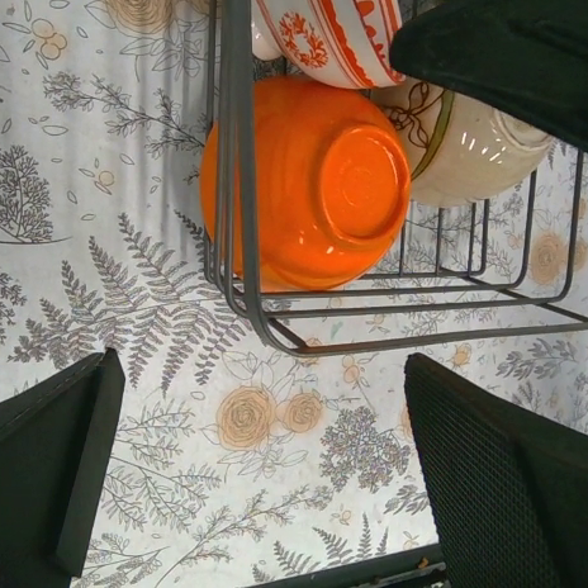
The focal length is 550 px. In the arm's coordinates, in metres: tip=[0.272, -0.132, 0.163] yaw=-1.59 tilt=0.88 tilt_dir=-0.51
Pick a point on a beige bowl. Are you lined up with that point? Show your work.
Beige bowl: pixel (472, 147)
Where the gripper would land if lowered vertically: (116, 292)
Error right in the picture ≈ 0.168 m
Error up in the picture ≈ 0.075 m
Picture right, in the arm's axes = (cos(yaw), sin(yaw)) = (cos(-1.59), sin(-1.59)) = (-0.019, -1.000)
Picture up, in the arm's axes = (-sin(yaw), cos(yaw)) = (1.000, -0.019)
Move = error right · picture right + error up · picture up = 0.168 · (-0.019, -1.000) + 0.075 · (1.000, -0.019) = (0.072, -0.169) m
New position = tip + move = (0.272, -0.132) + (0.072, -0.169) = (0.344, -0.301) m
Length of the move = √(0.072² + (-0.169)²) = 0.184 m
Lined up (within 0.02 m)? 0.184 ≥ 0.02, so no
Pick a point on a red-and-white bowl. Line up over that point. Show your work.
Red-and-white bowl: pixel (333, 18)
Where the gripper would land if lowered vertically: (116, 292)
Error right in the picture ≈ 0.060 m
Error up in the picture ≈ 0.114 m
Picture right, in the arm's axes = (cos(yaw), sin(yaw)) = (cos(-1.59), sin(-1.59)) = (-0.019, -1.000)
Picture up, in the arm's axes = (-sin(yaw), cos(yaw)) = (1.000, -0.019)
Move = error right · picture right + error up · picture up = 0.060 · (-0.019, -1.000) + 0.114 · (1.000, -0.019) = (0.113, -0.062) m
New position = tip + move = (0.272, -0.132) + (0.113, -0.062) = (0.385, -0.194) m
Length of the move = √(0.113² + (-0.062)²) = 0.129 m
Already lined up (within 0.02 m)? 0.129 ≥ 0.02, so no
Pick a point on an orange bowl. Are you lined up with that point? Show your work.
Orange bowl: pixel (333, 170)
Where the gripper would land if lowered vertically: (116, 292)
Error right in the picture ≈ 0.079 m
Error up in the picture ≈ 0.060 m
Picture right, in the arm's axes = (cos(yaw), sin(yaw)) = (cos(-1.59), sin(-1.59)) = (-0.019, -1.000)
Picture up, in the arm's axes = (-sin(yaw), cos(yaw)) = (1.000, -0.019)
Move = error right · picture right + error up · picture up = 0.079 · (-0.019, -1.000) + 0.060 · (1.000, -0.019) = (0.058, -0.080) m
New position = tip + move = (0.272, -0.132) + (0.058, -0.080) = (0.330, -0.212) m
Length of the move = √(0.058² + (-0.080)²) = 0.099 m
Lined up (within 0.02 m)? 0.099 ≥ 0.02, so no
